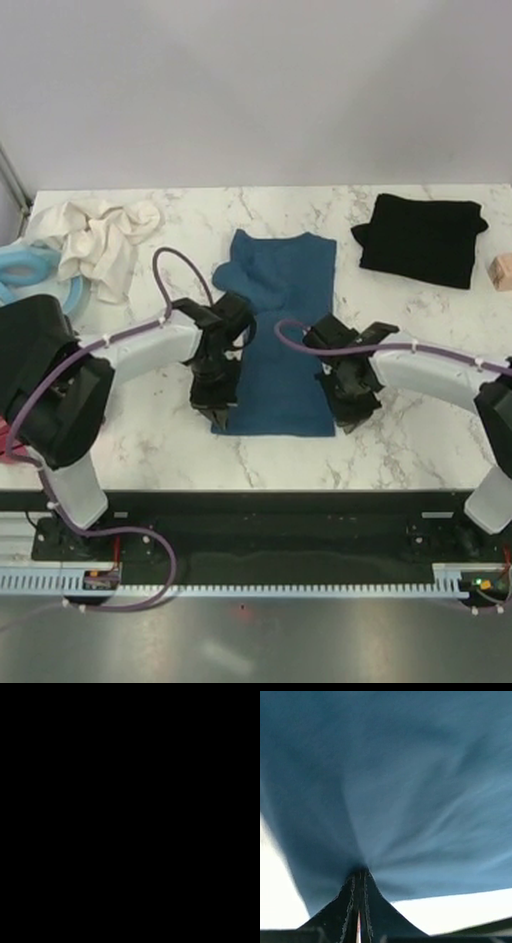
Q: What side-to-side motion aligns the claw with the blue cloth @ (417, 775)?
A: 2.3 cm right
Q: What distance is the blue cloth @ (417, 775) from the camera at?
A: 11.1 cm
